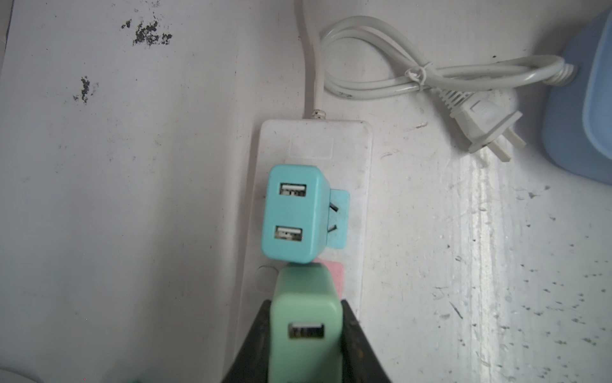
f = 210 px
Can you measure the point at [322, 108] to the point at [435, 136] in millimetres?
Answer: 86 mm
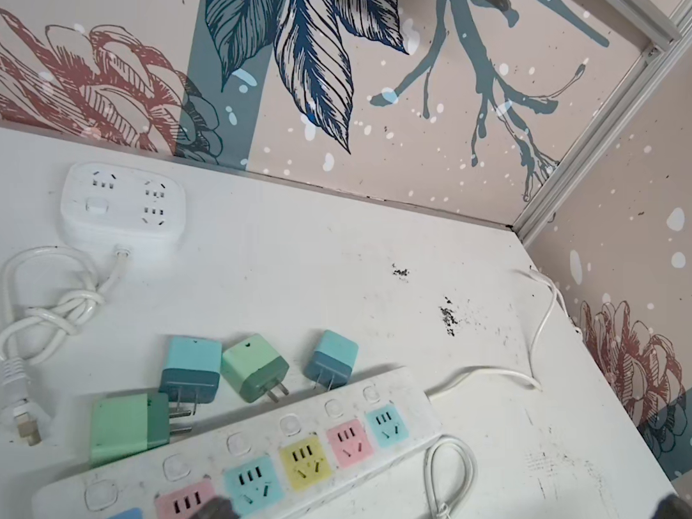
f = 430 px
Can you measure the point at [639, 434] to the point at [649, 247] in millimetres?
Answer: 285 mm
